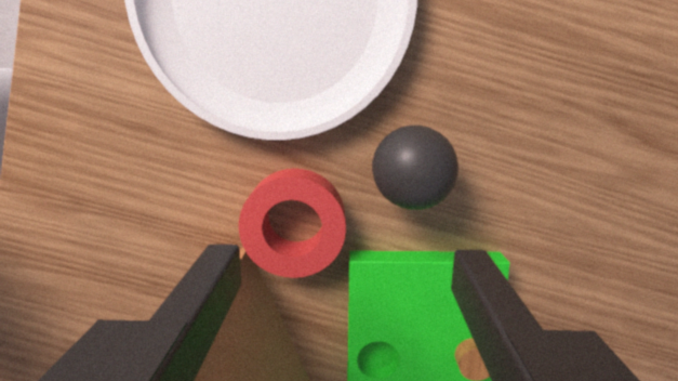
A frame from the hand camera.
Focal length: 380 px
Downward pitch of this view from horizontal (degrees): 73
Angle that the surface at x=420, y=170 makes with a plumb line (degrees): 80
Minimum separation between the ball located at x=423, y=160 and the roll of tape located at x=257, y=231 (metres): 0.02
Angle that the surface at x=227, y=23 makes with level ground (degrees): 0
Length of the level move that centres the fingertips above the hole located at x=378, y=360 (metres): 0.10
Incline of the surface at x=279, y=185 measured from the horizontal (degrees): 1
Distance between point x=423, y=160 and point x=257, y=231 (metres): 0.09
